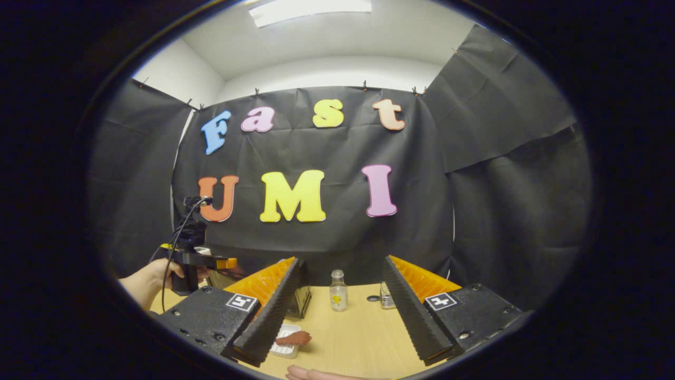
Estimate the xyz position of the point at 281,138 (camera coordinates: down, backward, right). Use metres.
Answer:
(-0.366, -0.903, -0.336)

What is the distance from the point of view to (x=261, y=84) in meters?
1.288

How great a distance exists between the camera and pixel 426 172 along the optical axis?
0.858m

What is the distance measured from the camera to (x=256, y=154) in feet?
2.912

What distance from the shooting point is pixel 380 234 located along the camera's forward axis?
820 millimetres

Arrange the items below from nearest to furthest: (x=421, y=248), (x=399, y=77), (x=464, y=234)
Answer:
(x=464, y=234) → (x=421, y=248) → (x=399, y=77)

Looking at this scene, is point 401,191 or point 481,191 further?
point 401,191

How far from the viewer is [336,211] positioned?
2.757 ft

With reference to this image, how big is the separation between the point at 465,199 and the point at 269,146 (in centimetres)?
112.0

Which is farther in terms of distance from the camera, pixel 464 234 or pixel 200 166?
pixel 200 166

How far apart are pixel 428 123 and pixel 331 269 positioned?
1148 mm

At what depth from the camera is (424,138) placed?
0.891m

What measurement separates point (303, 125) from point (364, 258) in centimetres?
91.2

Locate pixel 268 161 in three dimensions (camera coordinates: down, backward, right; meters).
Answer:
(-0.208, -0.884, -0.396)

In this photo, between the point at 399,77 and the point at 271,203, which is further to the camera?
the point at 399,77

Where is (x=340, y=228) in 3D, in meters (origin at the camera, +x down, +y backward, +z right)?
(0.196, -0.822, 0.010)

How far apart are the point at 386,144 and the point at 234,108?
1.084 m

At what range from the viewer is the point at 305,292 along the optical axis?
509 millimetres

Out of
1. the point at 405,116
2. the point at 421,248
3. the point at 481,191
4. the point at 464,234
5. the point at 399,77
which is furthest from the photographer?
the point at 399,77

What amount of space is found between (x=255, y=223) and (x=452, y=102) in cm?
135.3

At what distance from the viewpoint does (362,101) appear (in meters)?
0.964

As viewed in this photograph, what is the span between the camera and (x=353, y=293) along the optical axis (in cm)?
62.2

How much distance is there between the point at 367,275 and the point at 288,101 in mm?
1297
